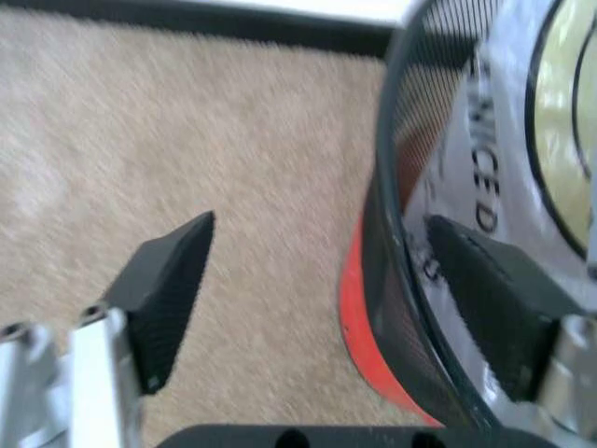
### How far is pixel x=257, y=29 from me, looking through this camera (mm)?
About 455 millimeters.

### From the camera, how far is pixel x=127, y=119 (mm)?
About 435 millimeters.

### Along the viewing direction, how far away is pixel x=263, y=210 (mm)?
About 412 millimeters.

### Pixel x=116, y=141 from pixel x=227, y=37, distance (mm)?
About 202 millimeters.

